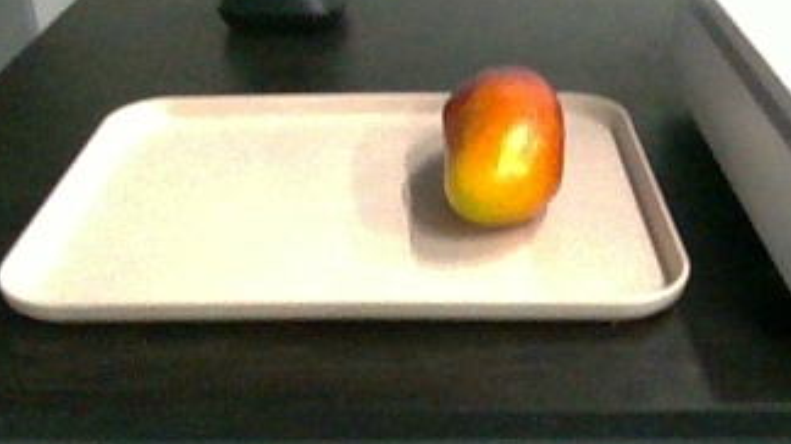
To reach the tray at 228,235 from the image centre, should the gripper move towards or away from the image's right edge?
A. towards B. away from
B

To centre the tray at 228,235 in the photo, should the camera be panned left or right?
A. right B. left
B

